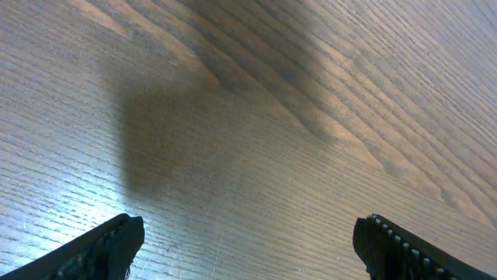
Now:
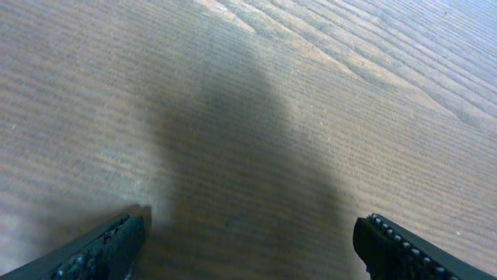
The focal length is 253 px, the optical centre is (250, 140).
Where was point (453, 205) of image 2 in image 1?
[343, 239]
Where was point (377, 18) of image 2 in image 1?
[351, 61]
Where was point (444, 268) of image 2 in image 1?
on the gripper
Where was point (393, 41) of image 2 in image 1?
[356, 90]
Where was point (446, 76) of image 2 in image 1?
[393, 128]
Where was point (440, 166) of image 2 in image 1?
[348, 210]
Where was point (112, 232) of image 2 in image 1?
on the gripper
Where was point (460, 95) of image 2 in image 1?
[397, 147]
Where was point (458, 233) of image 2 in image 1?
[338, 258]
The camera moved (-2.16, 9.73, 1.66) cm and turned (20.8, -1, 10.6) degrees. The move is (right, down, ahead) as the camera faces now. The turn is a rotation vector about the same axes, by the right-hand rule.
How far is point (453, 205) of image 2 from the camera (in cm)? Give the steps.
Match in image 1: (343, 239)
Lens distortion: small
Without the rotation = (343, 239) rotated by (-20.8, 1, -10.6) degrees = (402, 343)
Shift in y = 343 − 205 = 138 px
Pixels from centre = 343 − 140 = 203 px
Depth = (focal length × move down − pixels from centre × move ahead) ÷ shift = (253 × 9.73 − 203 × 1.66) ÷ 138 = (2461.69 − 336.98) ÷ 138 = 2124.71 ÷ 138 = 15.4 cm
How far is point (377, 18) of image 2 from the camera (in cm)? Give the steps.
Match in image 1: (351, 61)
Lens distortion: small
Without the rotation = (351, 61) rotated by (-20.8, 1, -10.6) degrees = (343, 138)
Shift in y = 138 − 18 = 120 px
Pixels from centre = 138 − 140 = -2 px
Depth = (focal length × move down − pixels from centre × move ahead) ÷ shift = (253 × 9.73 − (-2) × 1.66) ÷ 120 = (2461.69 − (-3.32)) ÷ 120 = 2465.01 ÷ 120 = 20.5 cm
